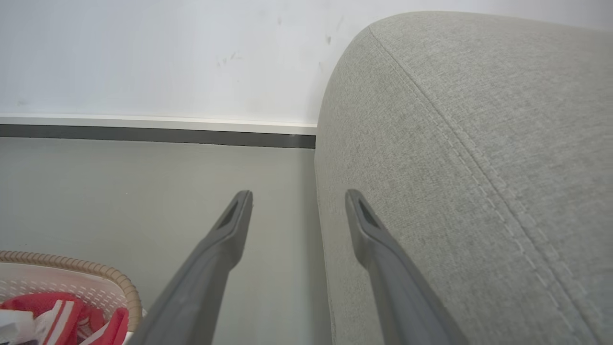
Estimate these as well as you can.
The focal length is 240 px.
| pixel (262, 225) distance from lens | 438 mm. |
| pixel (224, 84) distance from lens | 467 mm. |
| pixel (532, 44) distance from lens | 156 mm. |
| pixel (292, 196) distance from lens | 489 mm. |
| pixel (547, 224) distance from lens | 81 mm. |
